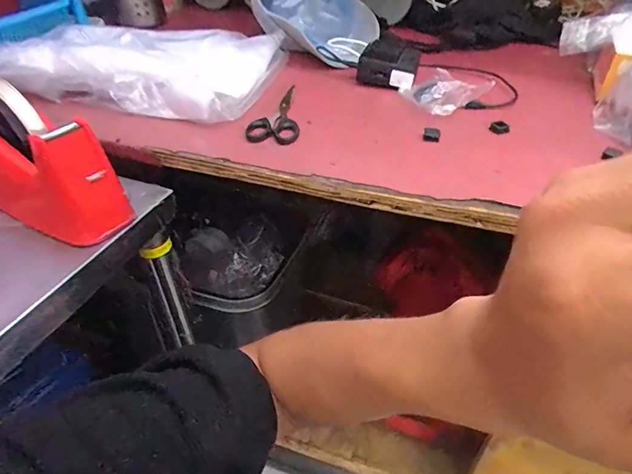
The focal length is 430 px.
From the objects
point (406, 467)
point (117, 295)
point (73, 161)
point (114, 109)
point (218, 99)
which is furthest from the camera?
point (406, 467)

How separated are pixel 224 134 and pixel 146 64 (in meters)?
0.127

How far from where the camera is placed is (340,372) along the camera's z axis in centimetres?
26.4

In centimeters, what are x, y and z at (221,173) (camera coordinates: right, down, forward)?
(-9.9, -6.7, 46.1)

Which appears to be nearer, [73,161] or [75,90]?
[73,161]

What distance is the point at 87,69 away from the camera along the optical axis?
1.764ft

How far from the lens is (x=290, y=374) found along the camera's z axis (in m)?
0.304

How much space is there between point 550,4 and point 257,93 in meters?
0.623

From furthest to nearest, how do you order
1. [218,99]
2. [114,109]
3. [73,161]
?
[114,109] → [218,99] → [73,161]

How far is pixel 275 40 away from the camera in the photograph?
648 mm

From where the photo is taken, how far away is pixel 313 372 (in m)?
0.288

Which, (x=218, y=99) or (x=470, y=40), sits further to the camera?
(x=470, y=40)

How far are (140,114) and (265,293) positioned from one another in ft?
0.941

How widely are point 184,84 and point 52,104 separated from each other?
186 millimetres

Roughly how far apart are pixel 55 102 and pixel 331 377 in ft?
1.699

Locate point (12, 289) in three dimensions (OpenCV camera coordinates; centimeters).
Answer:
(-23.9, 4.2, 35.2)

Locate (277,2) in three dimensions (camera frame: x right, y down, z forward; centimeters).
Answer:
(-6.6, -40.4, 75.0)

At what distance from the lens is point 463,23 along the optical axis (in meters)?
0.701

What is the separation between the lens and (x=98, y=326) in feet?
1.290

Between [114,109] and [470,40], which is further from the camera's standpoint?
[470,40]

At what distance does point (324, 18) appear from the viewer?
2.382ft

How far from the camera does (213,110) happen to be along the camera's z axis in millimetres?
491

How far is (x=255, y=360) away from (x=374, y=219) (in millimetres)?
347
